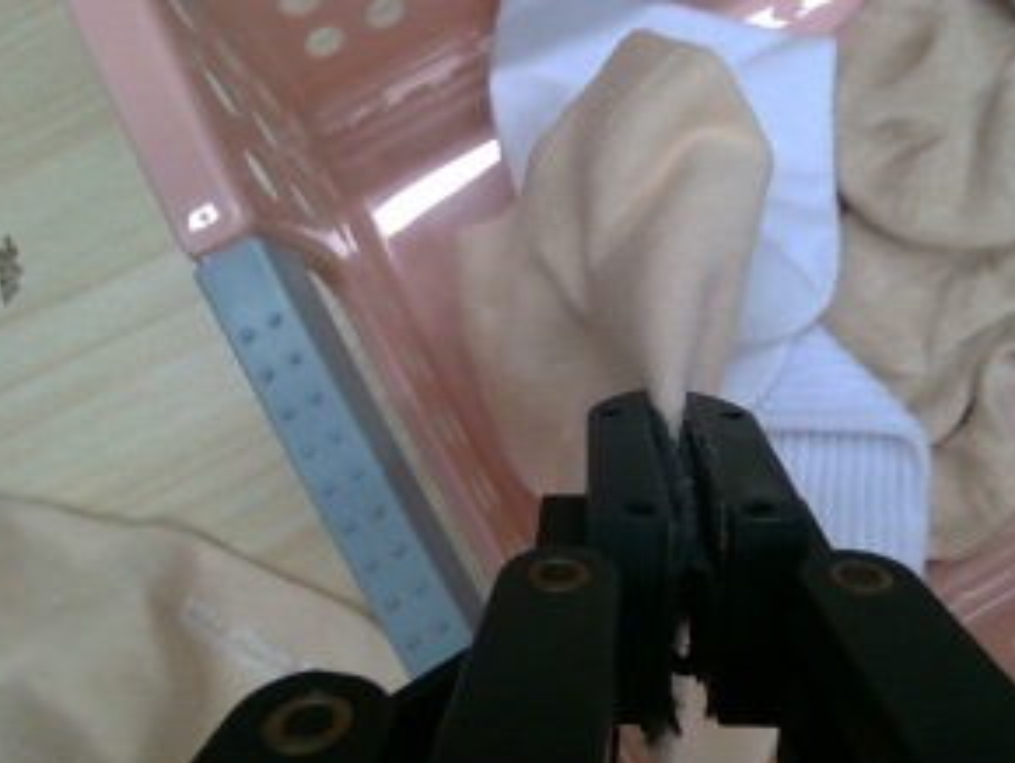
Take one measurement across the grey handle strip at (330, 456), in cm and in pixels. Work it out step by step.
Real span ~ 1.4 cm
Opposite edges: (297, 474), (387, 426)
Apparent span = sqrt((387 - 297)**2 + (474 - 426)**2) = 102 px
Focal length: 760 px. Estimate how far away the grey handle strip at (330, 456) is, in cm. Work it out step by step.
Distance = focal length * real span / apparent span = 760 * 1.4 / 102 = 10.4 cm
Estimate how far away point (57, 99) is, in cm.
18.7
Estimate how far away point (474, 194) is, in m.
0.187
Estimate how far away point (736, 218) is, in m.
0.124
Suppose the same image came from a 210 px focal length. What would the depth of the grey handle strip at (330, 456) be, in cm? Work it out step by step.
Distance = focal length * real span / apparent span = 210 * 1.4 / 102 = 2.9 cm
